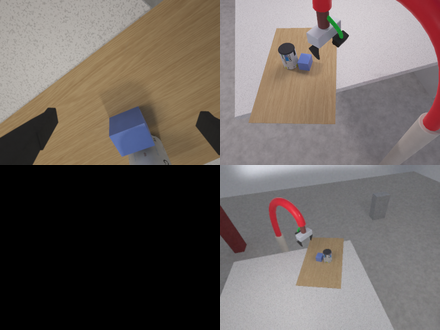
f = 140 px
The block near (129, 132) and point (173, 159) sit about 17.2cm from each other.
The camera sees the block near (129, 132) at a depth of 21.9cm.
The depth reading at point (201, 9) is 19.7cm.
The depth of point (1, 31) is 21.1cm.
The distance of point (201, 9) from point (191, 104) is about 15.8cm.
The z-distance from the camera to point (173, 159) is 30.9cm.
